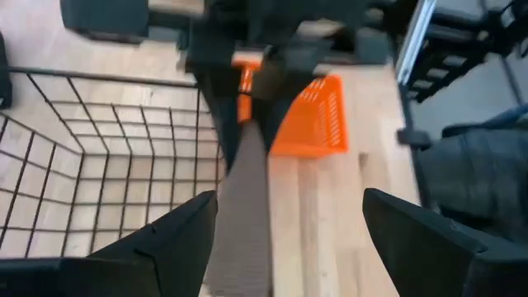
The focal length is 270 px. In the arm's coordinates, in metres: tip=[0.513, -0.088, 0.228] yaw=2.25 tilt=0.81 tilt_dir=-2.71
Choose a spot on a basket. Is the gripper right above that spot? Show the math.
Basket: pixel (312, 132)
Where the gripper would land: (261, 221)
Offset right in the image ≈ 0.110 m
Offset up in the image ≈ 0.157 m
Image right, in the arm's axes = (cos(yaw), sin(yaw)) = (cos(2.25), sin(2.25)) = (-0.628, 0.778)
Image up, in the arm's axes = (-sin(yaw), cos(yaw)) = (-0.778, -0.628)
Move = offset right × image right + offset up × image up = 0.110 × (-0.628, 0.778) + 0.157 × (-0.778, -0.628) = (-0.191, -0.013) m
Goal = tip + move = (0.513, -0.088) + (-0.191, -0.013) = (0.322, -0.101) m
Length of the move = √((-0.191)² + (-0.013)²) = 0.191 m
Lined up (within 0.02 m)? 0.191 ≥ 0.02, so no
